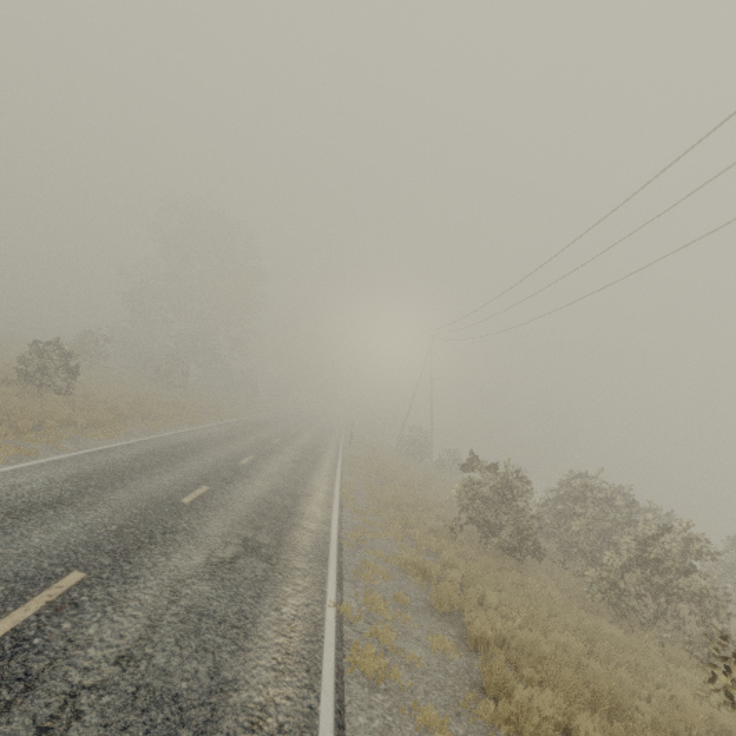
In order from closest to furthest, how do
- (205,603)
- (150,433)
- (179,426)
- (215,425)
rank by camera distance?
1. (205,603)
2. (150,433)
3. (179,426)
4. (215,425)

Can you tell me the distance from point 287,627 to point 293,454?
50.1ft

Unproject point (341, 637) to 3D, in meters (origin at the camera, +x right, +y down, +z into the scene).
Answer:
(-0.42, 4.17, 7.15)

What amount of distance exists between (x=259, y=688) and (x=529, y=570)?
1094 centimetres

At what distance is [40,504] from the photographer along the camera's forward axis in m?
8.20

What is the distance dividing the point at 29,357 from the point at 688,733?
895 inches

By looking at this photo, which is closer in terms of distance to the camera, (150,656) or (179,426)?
(150,656)

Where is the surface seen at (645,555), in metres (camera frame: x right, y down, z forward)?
(7.08, 4.77, 11.59)

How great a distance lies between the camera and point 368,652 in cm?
679

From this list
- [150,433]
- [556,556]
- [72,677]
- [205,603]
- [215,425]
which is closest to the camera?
[72,677]

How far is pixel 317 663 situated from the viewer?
616 cm

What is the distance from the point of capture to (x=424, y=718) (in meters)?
5.88

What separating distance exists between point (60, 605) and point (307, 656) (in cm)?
316

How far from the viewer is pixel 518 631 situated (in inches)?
324

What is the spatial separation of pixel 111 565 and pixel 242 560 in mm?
2277

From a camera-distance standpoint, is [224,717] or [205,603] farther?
[205,603]

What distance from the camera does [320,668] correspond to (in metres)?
6.06

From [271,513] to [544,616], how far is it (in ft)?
21.9

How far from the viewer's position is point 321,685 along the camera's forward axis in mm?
5745

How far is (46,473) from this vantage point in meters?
9.87

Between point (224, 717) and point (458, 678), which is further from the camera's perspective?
point (458, 678)
